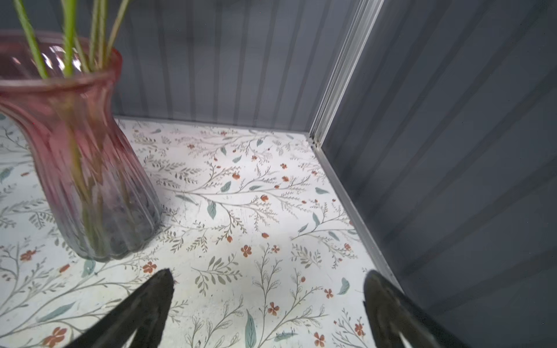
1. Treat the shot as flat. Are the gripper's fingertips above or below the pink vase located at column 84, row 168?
below
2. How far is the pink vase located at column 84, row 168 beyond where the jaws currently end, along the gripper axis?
about 9.4 cm
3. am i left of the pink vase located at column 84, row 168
no
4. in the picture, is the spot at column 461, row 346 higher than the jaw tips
no
